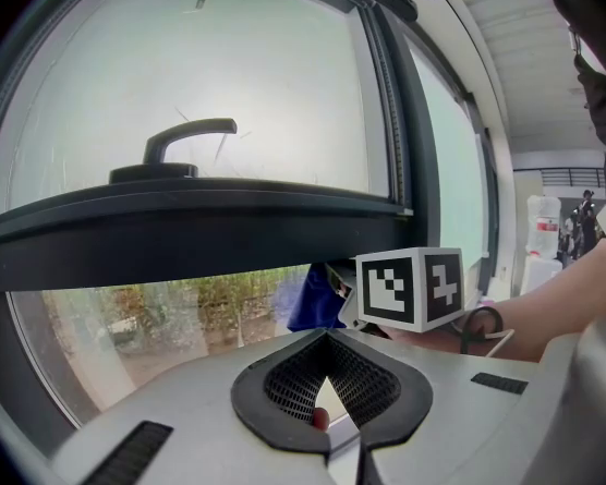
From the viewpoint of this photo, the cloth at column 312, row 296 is 298 millimetres away.
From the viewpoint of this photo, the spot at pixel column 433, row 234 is 275 millimetres away.
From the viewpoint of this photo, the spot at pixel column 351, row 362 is 74 millimetres away.
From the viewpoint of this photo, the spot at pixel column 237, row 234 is 179 millimetres away.
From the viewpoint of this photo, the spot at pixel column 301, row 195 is 198 millimetres away.
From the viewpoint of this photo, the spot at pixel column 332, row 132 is 294 millimetres away.
